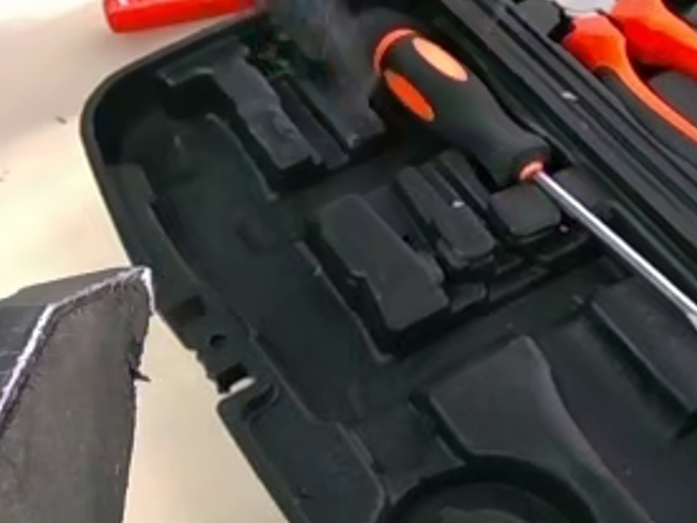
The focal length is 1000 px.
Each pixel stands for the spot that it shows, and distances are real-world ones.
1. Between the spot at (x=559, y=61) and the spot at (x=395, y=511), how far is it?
16.5 centimeters or so.
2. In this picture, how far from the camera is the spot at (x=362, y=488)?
Depth: 25.1 centimeters.
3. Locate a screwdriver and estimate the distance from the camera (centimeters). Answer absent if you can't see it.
(x=470, y=114), 32.6 centimeters
